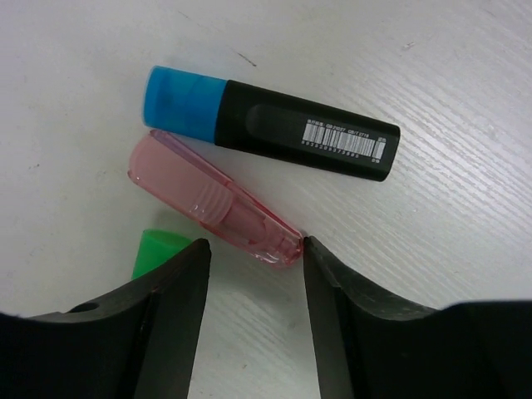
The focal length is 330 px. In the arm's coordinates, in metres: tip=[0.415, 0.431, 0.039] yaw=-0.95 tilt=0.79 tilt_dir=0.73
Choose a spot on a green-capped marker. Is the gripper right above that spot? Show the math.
Green-capped marker: at (160, 245)
Where the gripper would land: (256, 244)
Error right in the image: about -0.039 m
Error up in the image: about 0.002 m
Image right, in the arm's axes = (cos(yaw), sin(yaw)) = (cos(-0.95), sin(-0.95)) = (0.582, -0.813)
Image up, in the arm's axes = (-sin(yaw), cos(yaw)) = (0.813, 0.582)
Move = error right * image right + error up * image up = -0.039 * (0.582, -0.813) + 0.002 * (0.813, 0.582) = (-0.021, 0.033) m
Goal = tip + move = (0.415, 0.431) + (-0.021, 0.033) = (0.394, 0.464) m
Distance to move = sqrt((-0.021)^2 + 0.033^2) = 0.039 m
Lined up (within 0.02 m)? 0.039 >= 0.02, so no
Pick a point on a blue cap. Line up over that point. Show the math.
Blue cap: at (181, 100)
Where the gripper would land: (256, 244)
Error right in the image: about -0.028 m
Error up in the image: about 0.062 m
Image right, in the arm's axes = (cos(yaw), sin(yaw)) = (cos(-0.95), sin(-0.95)) = (0.582, -0.813)
Image up, in the arm's axes = (-sin(yaw), cos(yaw)) = (0.813, 0.582)
Move = error right * image right + error up * image up = -0.028 * (0.582, -0.813) + 0.062 * (0.813, 0.582) = (0.034, 0.059) m
Goal = tip + move = (0.415, 0.431) + (0.034, 0.059) = (0.449, 0.490) m
Distance to move = sqrt(0.034^2 + 0.059^2) = 0.068 m
Already lined up (within 0.02 m)? 0.068 >= 0.02, so no
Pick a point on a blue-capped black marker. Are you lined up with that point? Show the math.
Blue-capped black marker: at (229, 114)
Where the gripper would land: (256, 244)
Error right in the image: about -0.008 m
Error up in the image: about 0.056 m
Image right, in the arm's axes = (cos(yaw), sin(yaw)) = (cos(-0.95), sin(-0.95)) = (0.582, -0.813)
Image up, in the arm's axes = (-sin(yaw), cos(yaw)) = (0.813, 0.582)
Move = error right * image right + error up * image up = -0.008 * (0.582, -0.813) + 0.056 * (0.813, 0.582) = (0.041, 0.039) m
Goal = tip + move = (0.415, 0.431) + (0.041, 0.039) = (0.456, 0.470) m
Distance to move = sqrt(0.041^2 + 0.039^2) = 0.057 m
Lined up (within 0.02 m)? 0.057 >= 0.02, so no
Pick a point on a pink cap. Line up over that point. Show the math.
Pink cap: at (165, 166)
Where the gripper would land: (256, 244)
Error right in the image: about -0.039 m
Error up in the image: about 0.035 m
Image right, in the arm's axes = (cos(yaw), sin(yaw)) = (cos(-0.95), sin(-0.95)) = (0.582, -0.813)
Image up, in the arm's axes = (-sin(yaw), cos(yaw)) = (0.813, 0.582)
Move = error right * image right + error up * image up = -0.039 * (0.582, -0.813) + 0.035 * (0.813, 0.582) = (0.006, 0.052) m
Goal = tip + move = (0.415, 0.431) + (0.006, 0.052) = (0.421, 0.483) m
Distance to move = sqrt(0.006^2 + 0.052^2) = 0.052 m
Already lined up (within 0.02 m)? 0.052 >= 0.02, so no
